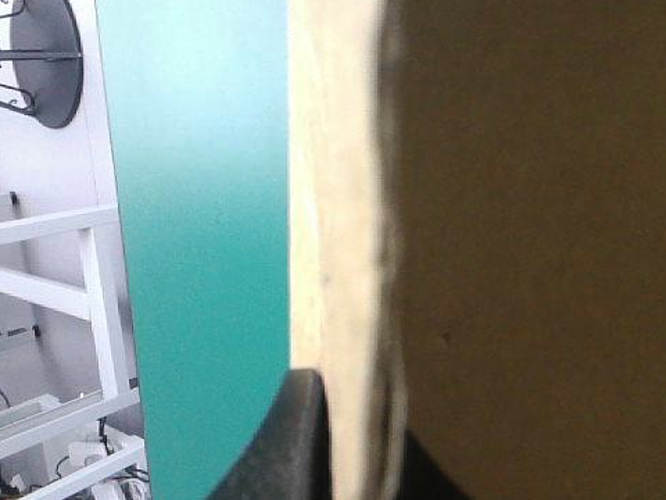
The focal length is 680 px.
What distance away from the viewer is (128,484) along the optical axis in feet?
6.074

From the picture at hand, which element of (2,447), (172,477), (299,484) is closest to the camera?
(299,484)

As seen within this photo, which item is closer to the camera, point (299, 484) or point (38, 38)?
point (299, 484)

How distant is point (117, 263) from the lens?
190.0 cm

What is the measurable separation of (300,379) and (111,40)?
0.432m

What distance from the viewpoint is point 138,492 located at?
1840 millimetres

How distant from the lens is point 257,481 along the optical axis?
0.269 ft

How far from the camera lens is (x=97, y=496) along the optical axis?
1.835 metres

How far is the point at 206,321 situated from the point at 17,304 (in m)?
2.237

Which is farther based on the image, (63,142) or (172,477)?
(63,142)

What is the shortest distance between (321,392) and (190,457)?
1.522 ft

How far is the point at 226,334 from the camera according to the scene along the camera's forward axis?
1.532ft

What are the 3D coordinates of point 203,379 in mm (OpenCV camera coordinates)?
(-94, 95, 500)

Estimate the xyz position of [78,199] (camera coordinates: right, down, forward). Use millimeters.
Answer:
(-797, -159, 2142)

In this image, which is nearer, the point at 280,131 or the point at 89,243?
the point at 280,131

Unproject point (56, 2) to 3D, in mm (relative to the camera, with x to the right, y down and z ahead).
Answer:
(-803, -720, 1984)

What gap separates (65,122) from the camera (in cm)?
207.6

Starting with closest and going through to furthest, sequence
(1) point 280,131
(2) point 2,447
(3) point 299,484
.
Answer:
(3) point 299,484
(1) point 280,131
(2) point 2,447

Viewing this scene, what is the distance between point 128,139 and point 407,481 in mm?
454

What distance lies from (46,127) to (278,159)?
6.663 ft

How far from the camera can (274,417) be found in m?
0.097

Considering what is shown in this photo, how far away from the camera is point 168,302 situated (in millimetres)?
509

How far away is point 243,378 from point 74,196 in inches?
73.79
